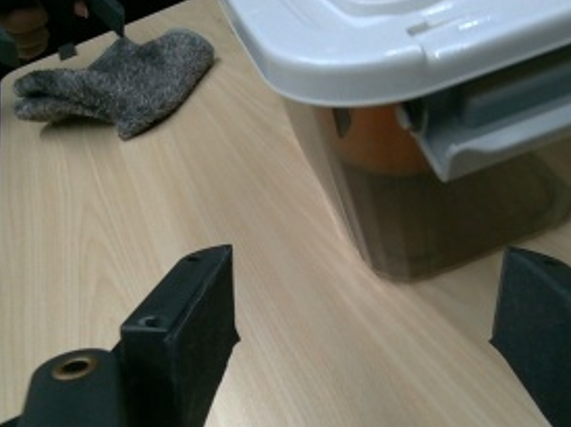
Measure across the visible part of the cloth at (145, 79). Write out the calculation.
Actual size ≈ 17.1 cm
Edges: (40, 121), (212, 54)
Apparent size = √((212 − 40)² + (121 − 54)²) = 185 px
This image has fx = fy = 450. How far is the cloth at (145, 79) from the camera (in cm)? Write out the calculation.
Distance = focal length × actual size / apparent size = 450 × 17.1 / 185 = 41.6 cm
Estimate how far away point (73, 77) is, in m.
0.377
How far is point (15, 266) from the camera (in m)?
0.306
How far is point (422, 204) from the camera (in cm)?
18.5
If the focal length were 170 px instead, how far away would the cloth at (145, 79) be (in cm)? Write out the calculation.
Distance = focal length × actual size / apparent size = 170 × 17.1 / 185 = 15.7 cm
